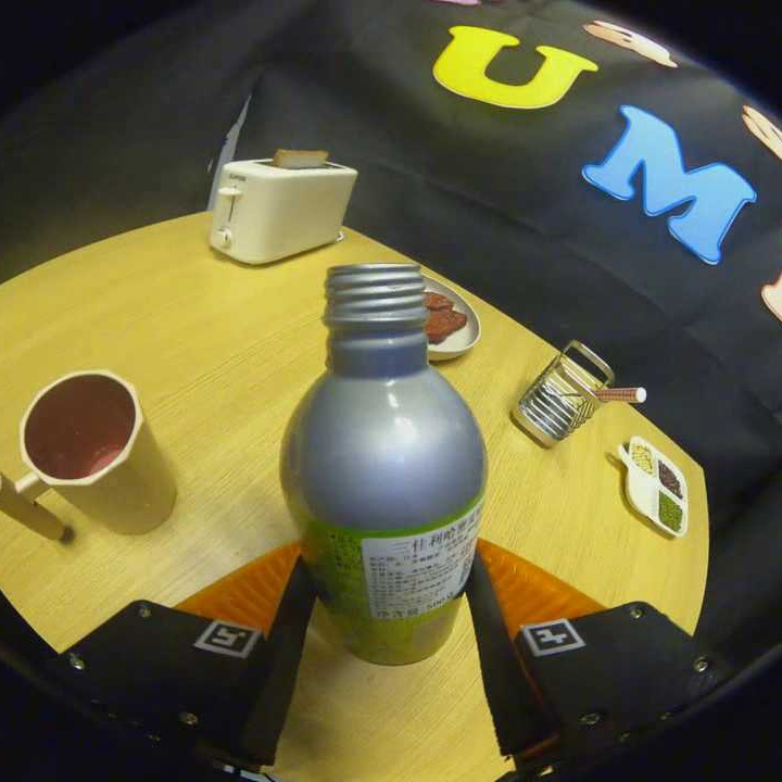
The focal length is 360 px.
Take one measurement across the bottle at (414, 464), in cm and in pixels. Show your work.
Actual size ≈ 5.5 cm
Edge pixels: (281, 464), (486, 464)
Apparent size = 486 - 281 = 205 px
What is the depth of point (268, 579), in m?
0.105
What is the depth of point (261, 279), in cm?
44.4
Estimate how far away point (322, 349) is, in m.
0.374
